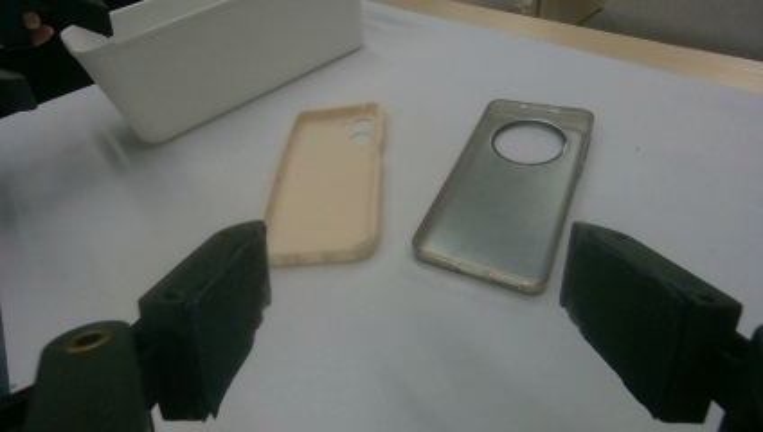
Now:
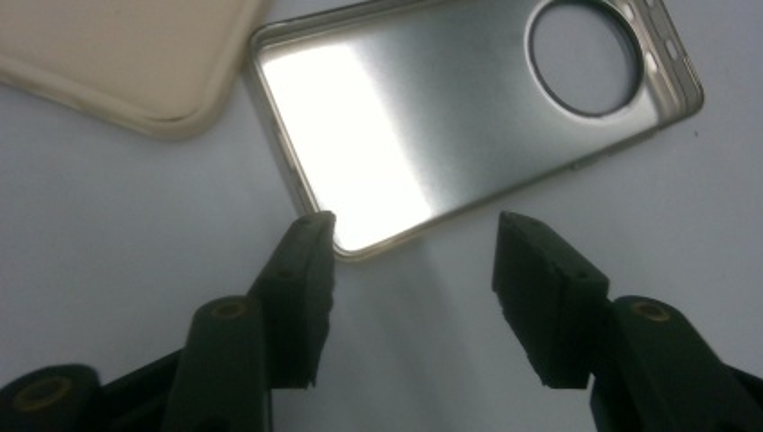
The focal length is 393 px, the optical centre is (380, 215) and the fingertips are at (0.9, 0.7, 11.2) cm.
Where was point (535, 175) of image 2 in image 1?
[562, 202]
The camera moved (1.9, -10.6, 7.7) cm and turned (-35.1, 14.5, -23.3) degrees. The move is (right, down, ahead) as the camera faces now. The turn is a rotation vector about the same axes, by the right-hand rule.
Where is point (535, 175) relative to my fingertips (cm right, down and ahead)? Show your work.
Same point in image 1: (562, 202)
Lens distortion: small
Without the rotation = (562, 202) rotated by (35.1, -14.5, 23.3) degrees = (513, 9)
Parallax in y = 9 − 175 = -166 px
Pixels from centre = 9 − 215 = -206 px
Depth = (focal length × move down − pixels from centre × move ahead) / parallax = (393 × (-10.6) − (-206) × 7.7) / (-166) = (-4165.8 − (-1586.2)) / (-166) = -2579.6 / (-166) = 15.5 cm
Right of the camera = (x − centre x) × depth / focal length = (535 − 380) × 15.5 / 393 = 6.1 cm
Down from the camera = (y − centre y) × depth / focal length = (175 − 215) × 15.5 / 393 = -1.6 cm
Offset = (right, down, depth) − fingertips = (6.1, -1.6, 15.5) − (0.9, 0.7, 11.2) = (5.2, -2.3, 4.3) cm
Would closing now pinch that exact spot? no
